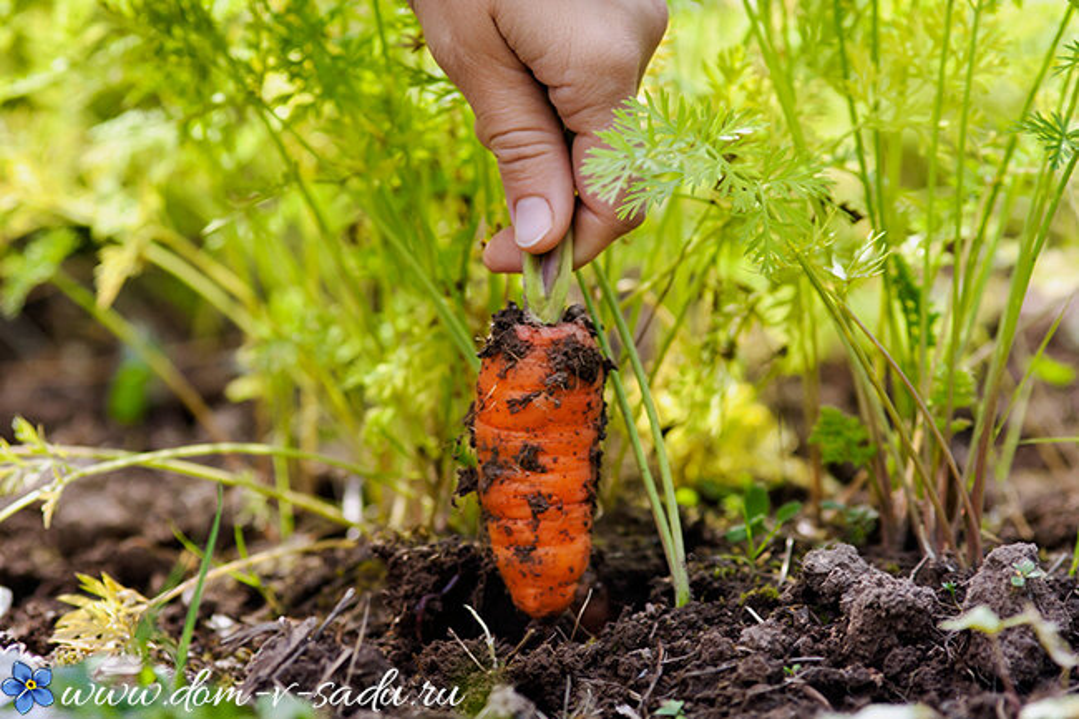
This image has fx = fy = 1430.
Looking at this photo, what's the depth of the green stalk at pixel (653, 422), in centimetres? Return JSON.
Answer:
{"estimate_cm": 49.8}
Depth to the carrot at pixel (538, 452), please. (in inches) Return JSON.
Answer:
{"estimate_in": 20.1}
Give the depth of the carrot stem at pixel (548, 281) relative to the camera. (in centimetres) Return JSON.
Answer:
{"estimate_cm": 49.5}
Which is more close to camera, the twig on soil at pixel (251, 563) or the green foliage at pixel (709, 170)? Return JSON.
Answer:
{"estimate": "green foliage"}
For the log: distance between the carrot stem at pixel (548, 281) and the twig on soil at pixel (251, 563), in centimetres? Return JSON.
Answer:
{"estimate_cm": 18.1}
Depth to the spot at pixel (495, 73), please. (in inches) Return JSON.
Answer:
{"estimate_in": 18.7}
